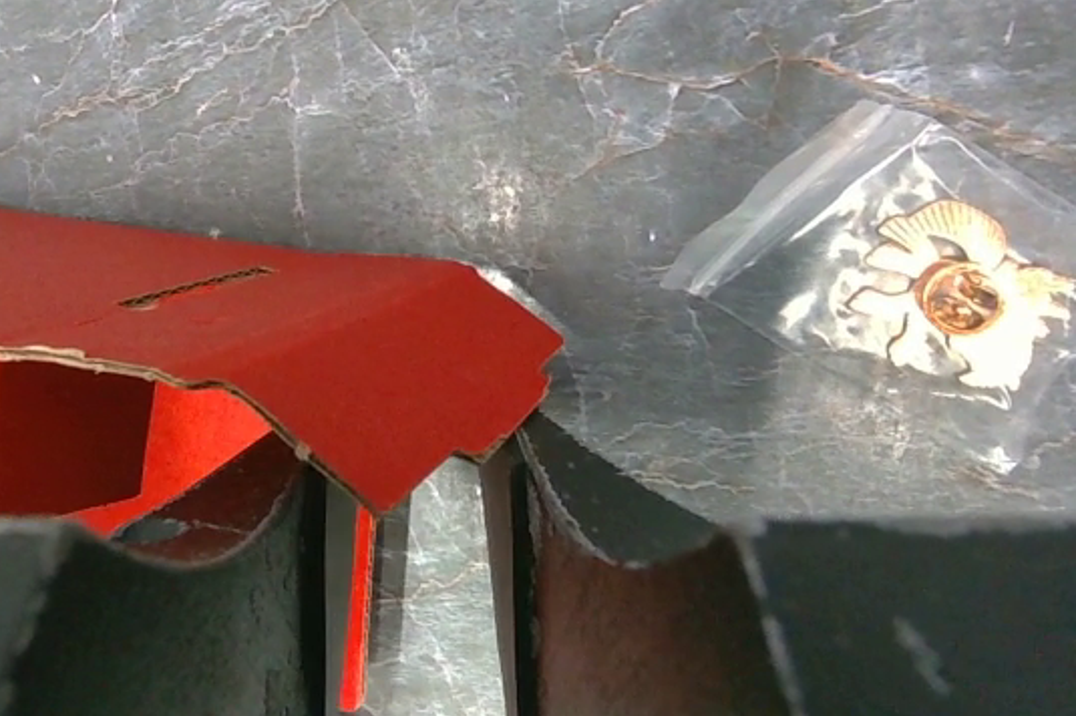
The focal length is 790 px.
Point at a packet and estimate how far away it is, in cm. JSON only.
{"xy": [889, 254], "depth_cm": 12.4}
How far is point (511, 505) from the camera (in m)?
0.093
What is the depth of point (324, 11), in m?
0.157
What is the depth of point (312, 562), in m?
0.086
